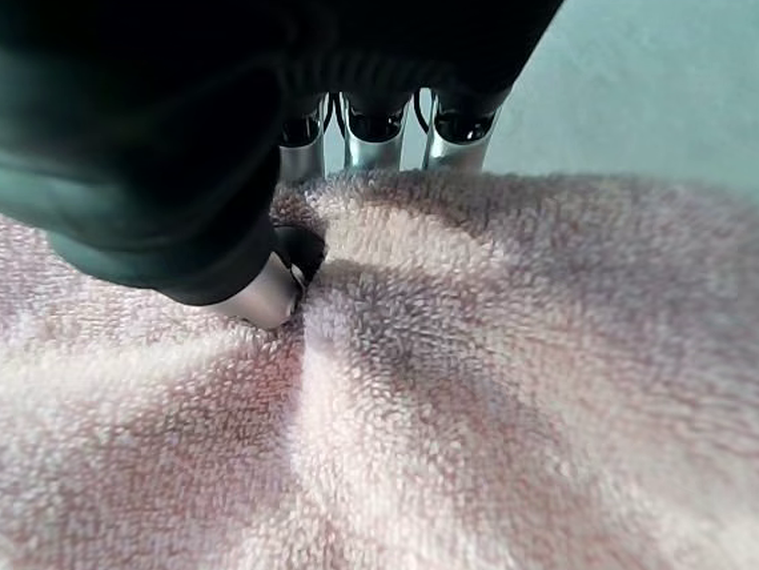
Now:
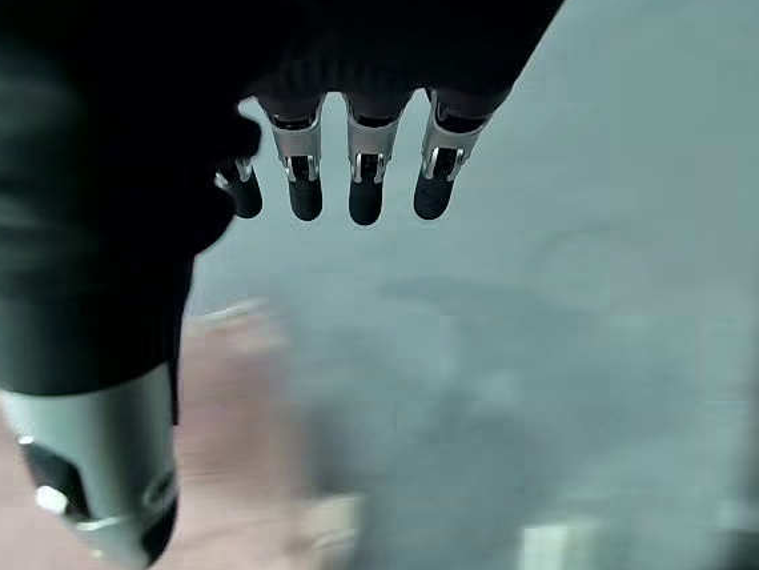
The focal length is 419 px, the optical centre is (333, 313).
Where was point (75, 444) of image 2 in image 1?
moved
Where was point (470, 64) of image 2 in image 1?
on the gripper
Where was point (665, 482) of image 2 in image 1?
out of view
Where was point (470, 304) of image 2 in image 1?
out of view
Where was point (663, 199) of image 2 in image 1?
out of view
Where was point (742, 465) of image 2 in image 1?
out of view
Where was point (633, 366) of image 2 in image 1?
out of view
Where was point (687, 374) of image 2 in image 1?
out of view
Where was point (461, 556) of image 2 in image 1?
out of view
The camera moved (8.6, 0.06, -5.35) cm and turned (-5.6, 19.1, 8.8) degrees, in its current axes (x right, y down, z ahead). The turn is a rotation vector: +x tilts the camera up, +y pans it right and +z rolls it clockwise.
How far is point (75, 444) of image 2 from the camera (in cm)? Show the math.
Match in image 1: it moved, so can't triangulate
Depth by eye ≈ 6.7 cm
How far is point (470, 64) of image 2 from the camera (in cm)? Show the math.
Match in image 1: it moves with the camera, so can't triangulate
Depth by eye ≈ 7.9 cm
